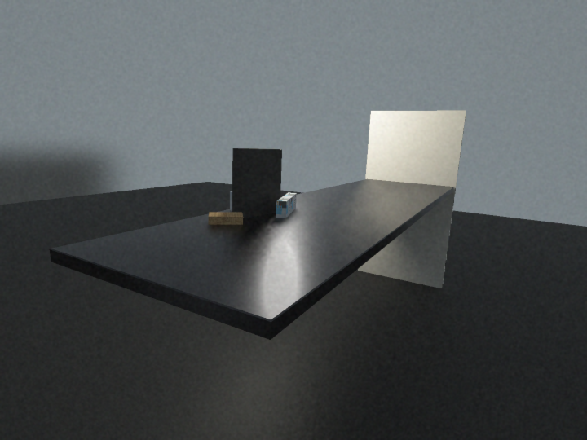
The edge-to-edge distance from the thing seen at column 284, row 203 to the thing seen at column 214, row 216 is 11.0 centimeters.
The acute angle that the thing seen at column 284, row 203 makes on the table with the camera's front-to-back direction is 9 degrees.
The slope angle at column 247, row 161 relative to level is 90 degrees.
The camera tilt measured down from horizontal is 12 degrees.
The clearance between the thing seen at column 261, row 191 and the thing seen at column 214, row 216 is 1.9 centimeters.
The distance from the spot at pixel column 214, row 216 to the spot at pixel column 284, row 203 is 22.1 centimeters.
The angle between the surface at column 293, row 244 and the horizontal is 0 degrees.
